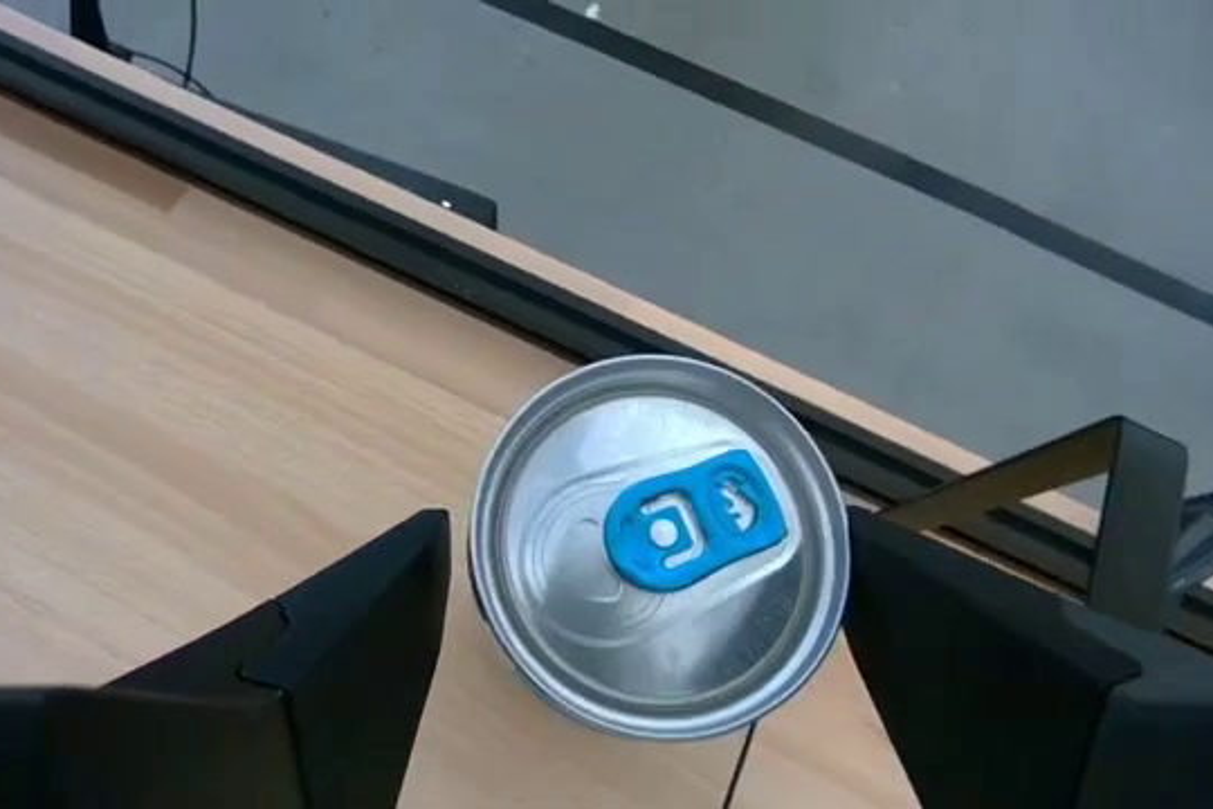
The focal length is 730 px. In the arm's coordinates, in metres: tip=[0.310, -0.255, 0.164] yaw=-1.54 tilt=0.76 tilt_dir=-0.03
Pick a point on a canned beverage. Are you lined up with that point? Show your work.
Canned beverage: pixel (661, 531)
Where the gripper would land, going straight down: (651, 532)
Offset right in the image ≈ 0.000 m
Offset up in the image ≈ -0.002 m
Image right, in the arm's axes = (cos(yaw), sin(yaw)) = (cos(-1.54), sin(-1.54)) = (0.031, -1.000)
Image up, in the arm's axes = (-sin(yaw), cos(yaw)) = (1.000, 0.031)
Move = offset right * image right + offset up * image up = 0.000 * (0.031, -1.000) + (-0.002) * (1.000, 0.031) = (-0.002, 0.000) m
Target = tip + move = (0.310, -0.255) + (-0.002, 0.000) = (0.308, -0.255) m
Distance to move = sqrt((-0.002)^2 + 0.000^2) = 0.002 m
Lined up (within 0.02 m)? 0.002 < 0.02, so yes
